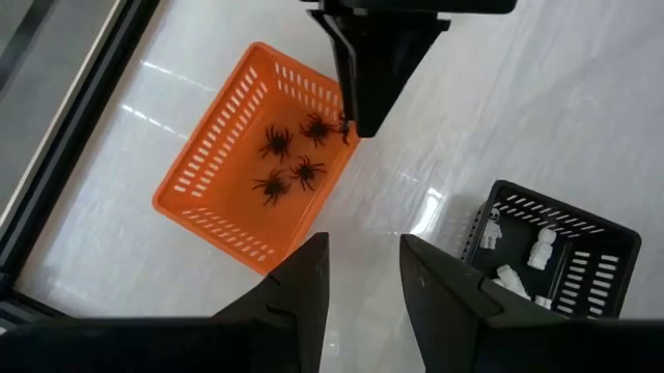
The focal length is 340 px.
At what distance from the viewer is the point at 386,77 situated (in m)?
0.19

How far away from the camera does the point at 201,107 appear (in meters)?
0.32

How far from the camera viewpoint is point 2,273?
29.1cm

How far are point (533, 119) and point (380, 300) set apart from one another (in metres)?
0.22

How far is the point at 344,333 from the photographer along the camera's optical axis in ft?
0.95

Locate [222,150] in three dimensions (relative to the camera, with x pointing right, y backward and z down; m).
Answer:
(-0.098, -0.291, -0.034)

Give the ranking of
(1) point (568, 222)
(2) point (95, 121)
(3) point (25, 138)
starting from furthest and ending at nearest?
1. (3) point (25, 138)
2. (2) point (95, 121)
3. (1) point (568, 222)

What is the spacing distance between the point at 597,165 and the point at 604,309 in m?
0.13

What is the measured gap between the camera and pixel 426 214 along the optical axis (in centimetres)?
30.0

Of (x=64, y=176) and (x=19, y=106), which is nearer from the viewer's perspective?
(x=64, y=176)

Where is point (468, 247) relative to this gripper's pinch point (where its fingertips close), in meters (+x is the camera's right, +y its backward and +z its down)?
(0.096, -0.157, 0.026)

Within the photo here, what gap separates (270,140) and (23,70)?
4.870ft

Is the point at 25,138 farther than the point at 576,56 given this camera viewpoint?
Yes

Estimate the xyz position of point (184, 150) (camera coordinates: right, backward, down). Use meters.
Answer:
(-0.114, -0.254, -0.030)

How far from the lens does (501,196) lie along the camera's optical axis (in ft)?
0.86

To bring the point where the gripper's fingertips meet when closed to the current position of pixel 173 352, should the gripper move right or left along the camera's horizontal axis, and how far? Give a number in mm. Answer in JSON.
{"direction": "left", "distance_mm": 27}

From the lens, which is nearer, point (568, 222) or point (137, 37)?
point (568, 222)

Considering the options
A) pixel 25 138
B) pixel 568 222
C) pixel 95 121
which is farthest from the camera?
pixel 25 138

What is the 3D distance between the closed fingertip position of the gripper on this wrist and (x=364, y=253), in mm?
193

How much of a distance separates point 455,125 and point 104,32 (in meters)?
0.34

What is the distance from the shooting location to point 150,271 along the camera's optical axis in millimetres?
301

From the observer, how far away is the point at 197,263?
0.30 m

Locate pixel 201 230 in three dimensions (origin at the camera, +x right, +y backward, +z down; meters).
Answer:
(-0.099, -0.249, 0.030)

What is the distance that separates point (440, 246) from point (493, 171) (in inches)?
3.28

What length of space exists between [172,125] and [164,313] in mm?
172

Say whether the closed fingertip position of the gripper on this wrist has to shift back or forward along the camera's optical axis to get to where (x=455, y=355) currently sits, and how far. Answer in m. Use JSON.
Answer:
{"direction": "back", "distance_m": 0.041}

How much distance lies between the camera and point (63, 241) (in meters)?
0.31
